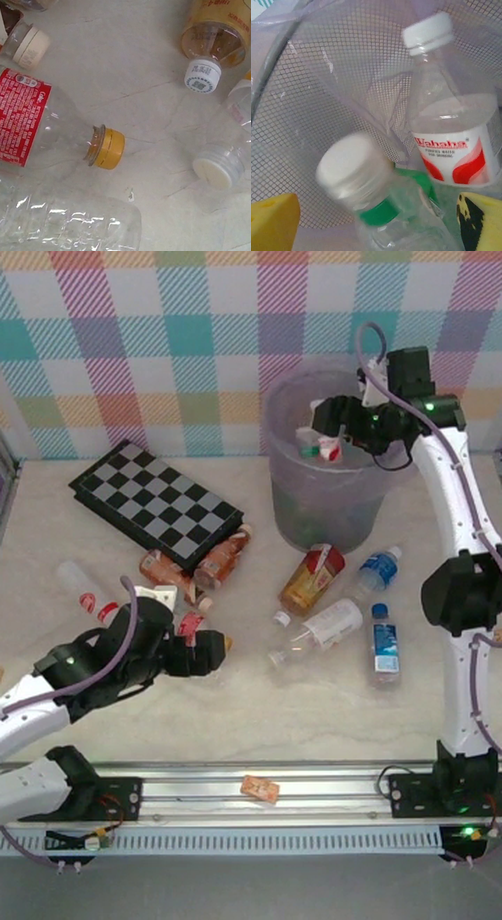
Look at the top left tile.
For the red-labelled bottle near x=0, y=116 versus point x=232, y=226, the deeper object is point x=232, y=226.
Point x=67, y=7 sits 10.8 in from the camera.
Measured from the camera, point x=75, y=185 is 9.2 in away.
The camera's distance to point x=73, y=212 comes out to 7.1 in.
Point x=111, y=12 sits 11.4 in from the camera.
Looking through the camera, point x=178, y=21 is about 12.6 in away.
The vector from point x=73, y=212 to the red-labelled bottle near x=0, y=116 has a length of 2.8 in.
